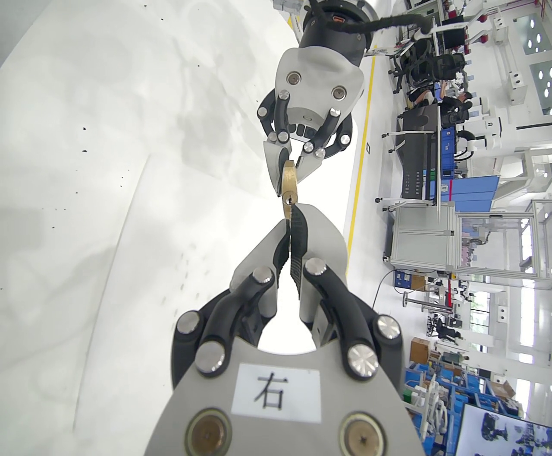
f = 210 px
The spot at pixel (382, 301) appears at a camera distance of 3.09m.
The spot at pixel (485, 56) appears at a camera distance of 4.48m.
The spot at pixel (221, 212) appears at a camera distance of 0.29m.
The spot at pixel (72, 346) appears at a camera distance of 0.17m.
